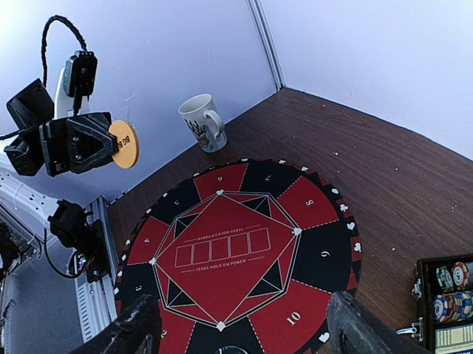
range to the yellow disc at pixel (x=127, y=155) from gripper tips: 18.6 cm.
